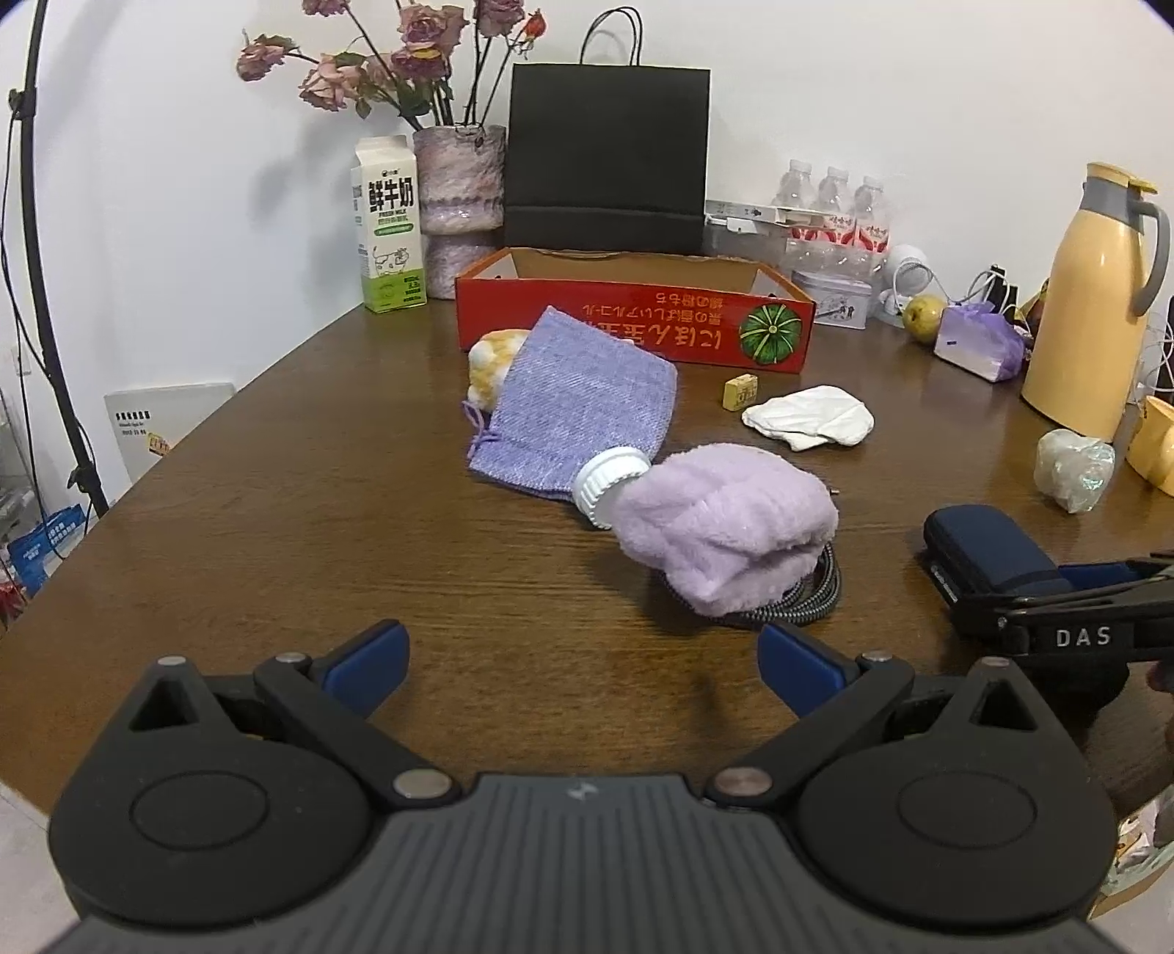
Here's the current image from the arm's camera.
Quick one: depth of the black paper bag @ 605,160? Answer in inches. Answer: The depth is 23.3 in.
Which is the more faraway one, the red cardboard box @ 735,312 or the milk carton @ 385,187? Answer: Farther: the milk carton
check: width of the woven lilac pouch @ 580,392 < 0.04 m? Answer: No.
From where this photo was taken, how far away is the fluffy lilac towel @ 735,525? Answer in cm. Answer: Somewhere near 17.2 cm.
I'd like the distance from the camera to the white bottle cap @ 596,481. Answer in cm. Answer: Looks like 24.8 cm.
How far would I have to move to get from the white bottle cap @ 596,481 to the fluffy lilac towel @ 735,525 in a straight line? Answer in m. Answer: Roughly 0.088 m in a straight line.
